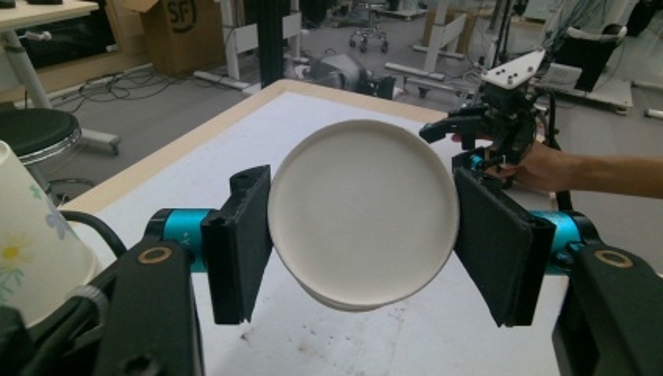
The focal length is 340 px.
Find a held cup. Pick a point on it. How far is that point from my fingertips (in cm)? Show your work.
Where the fingertips would meet: at (360, 210), depth ≈ 11.4 cm
Held cup: at (363, 215), depth ≈ 8.4 cm
Forward = object depth − fingertip depth = 8.4 − 11.4 = -3.0 cm
Right of the fingertips ≈ -0.2 cm
Down from the fingertips ≈ -0.1 cm
Total distance = √(forward² + right² + down²) = √((-3.0)² + (-0.2)² + (-0.1)²) = 3.0 cm
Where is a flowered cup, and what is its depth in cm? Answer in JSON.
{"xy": [27, 242], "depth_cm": 16.1}
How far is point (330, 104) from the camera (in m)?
0.68
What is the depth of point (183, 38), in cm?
228.9
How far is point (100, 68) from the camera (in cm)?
229.1
